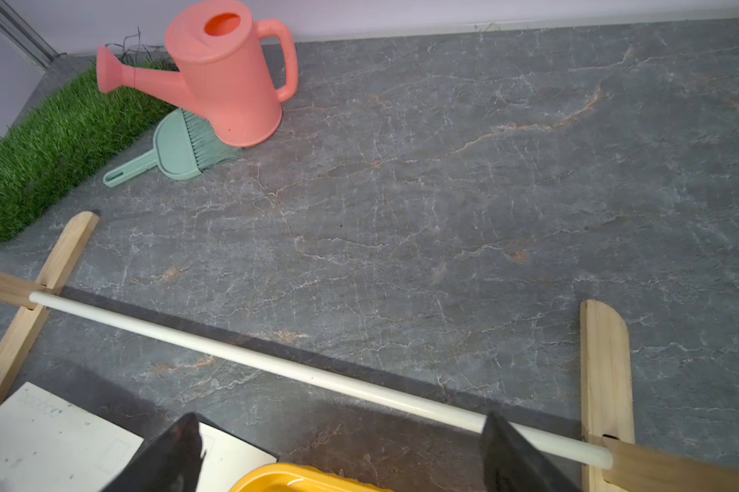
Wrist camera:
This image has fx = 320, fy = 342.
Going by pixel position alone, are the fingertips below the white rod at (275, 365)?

yes

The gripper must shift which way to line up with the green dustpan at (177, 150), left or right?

left

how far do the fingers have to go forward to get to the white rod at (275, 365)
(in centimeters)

approximately 15.3 cm

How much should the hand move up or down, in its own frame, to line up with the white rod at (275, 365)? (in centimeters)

12.6 cm down

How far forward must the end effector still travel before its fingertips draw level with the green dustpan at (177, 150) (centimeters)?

approximately 38.3 cm

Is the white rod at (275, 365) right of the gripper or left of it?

left

